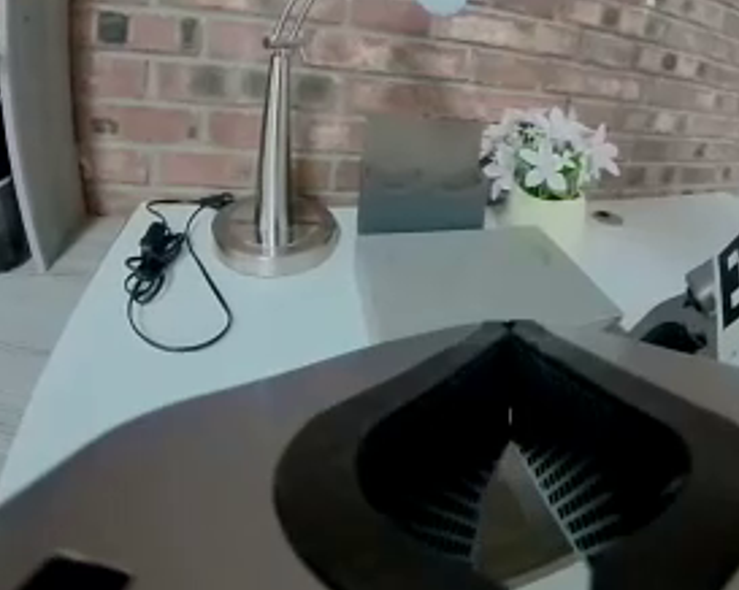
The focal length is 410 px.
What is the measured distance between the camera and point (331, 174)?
1.936ft

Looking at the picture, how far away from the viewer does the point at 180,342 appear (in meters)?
0.41

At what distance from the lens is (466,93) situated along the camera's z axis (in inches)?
20.84

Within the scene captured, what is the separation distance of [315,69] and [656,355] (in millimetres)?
526

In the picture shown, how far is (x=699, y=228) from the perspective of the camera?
0.61m

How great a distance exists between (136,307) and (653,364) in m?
0.46

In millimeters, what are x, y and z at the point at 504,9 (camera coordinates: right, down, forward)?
(173, -391, 450)

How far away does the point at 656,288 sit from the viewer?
19.07 inches

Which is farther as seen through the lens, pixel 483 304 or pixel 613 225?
pixel 613 225

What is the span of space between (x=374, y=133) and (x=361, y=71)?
0.302 ft

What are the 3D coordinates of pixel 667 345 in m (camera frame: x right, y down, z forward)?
(0.191, 0.048, 0.238)

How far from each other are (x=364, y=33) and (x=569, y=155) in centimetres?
31.4

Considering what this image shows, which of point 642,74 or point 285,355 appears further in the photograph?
point 642,74

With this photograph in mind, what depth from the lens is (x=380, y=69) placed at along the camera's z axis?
1.629 ft

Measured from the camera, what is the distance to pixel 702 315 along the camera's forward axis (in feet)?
0.67

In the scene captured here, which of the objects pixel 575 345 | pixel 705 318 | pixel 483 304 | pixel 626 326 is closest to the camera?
pixel 575 345

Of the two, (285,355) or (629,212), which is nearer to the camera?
(285,355)

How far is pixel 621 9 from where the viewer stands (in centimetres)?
45.1

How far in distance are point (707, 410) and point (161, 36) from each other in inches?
23.68

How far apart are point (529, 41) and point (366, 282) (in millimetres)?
421

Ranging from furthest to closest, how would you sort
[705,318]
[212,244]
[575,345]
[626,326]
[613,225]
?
[613,225]
[212,244]
[626,326]
[705,318]
[575,345]

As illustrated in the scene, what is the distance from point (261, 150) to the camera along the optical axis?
460 millimetres

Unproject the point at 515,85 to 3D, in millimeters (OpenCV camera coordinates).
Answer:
(210, -307, 528)
